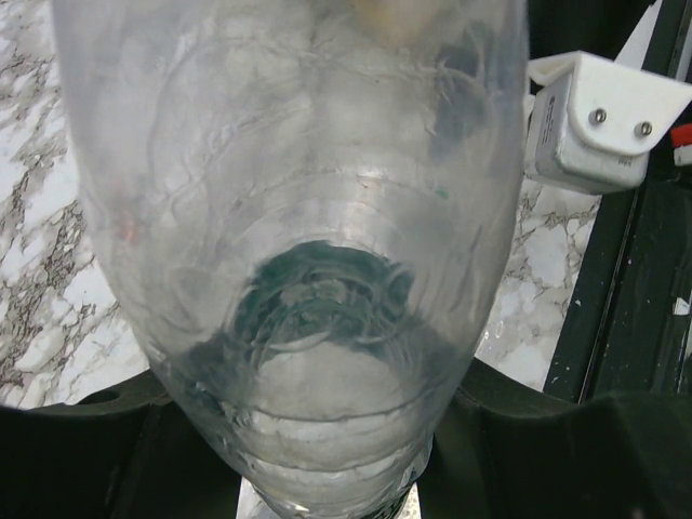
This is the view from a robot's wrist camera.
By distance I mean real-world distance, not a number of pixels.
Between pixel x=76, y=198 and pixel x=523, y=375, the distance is forty centimetres.
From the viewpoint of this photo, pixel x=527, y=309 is thirty-five centimetres away.
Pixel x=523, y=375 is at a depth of thirty-four centimetres.
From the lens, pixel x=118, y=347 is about thirty-three centimetres away.
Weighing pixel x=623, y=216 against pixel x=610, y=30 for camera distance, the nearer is pixel x=610, y=30.
